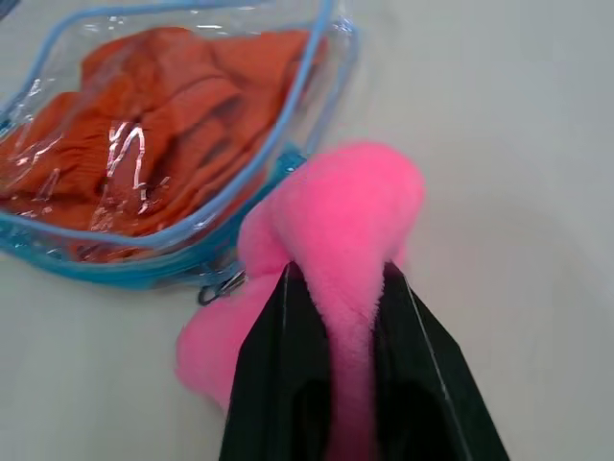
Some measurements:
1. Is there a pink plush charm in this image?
yes
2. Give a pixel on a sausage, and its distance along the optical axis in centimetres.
I can't spot any sausage.
